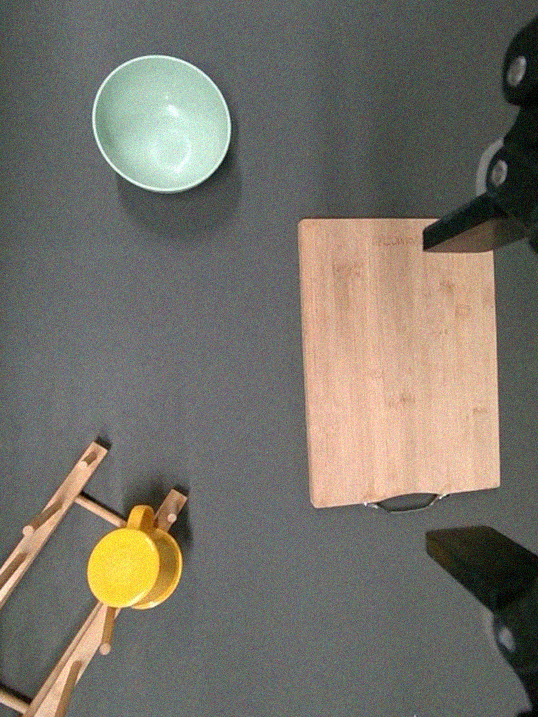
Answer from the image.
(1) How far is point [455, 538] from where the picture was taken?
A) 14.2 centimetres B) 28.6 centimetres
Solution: A)
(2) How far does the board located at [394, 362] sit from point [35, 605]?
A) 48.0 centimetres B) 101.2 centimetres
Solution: A)
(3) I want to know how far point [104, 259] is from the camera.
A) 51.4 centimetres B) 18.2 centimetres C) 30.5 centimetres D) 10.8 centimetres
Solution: A)
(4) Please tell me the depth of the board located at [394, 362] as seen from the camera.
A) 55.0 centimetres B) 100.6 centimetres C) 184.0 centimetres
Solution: A)
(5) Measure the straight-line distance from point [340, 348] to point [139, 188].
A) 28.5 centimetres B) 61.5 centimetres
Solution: A)
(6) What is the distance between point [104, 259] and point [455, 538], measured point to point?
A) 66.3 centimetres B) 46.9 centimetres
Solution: B)
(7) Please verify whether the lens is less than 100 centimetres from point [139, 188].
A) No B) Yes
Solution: B)
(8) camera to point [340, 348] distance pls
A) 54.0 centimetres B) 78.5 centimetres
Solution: A)
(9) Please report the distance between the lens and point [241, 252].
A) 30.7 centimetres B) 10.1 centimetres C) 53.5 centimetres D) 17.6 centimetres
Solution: C)
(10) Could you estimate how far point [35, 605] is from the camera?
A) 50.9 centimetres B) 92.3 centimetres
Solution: A)
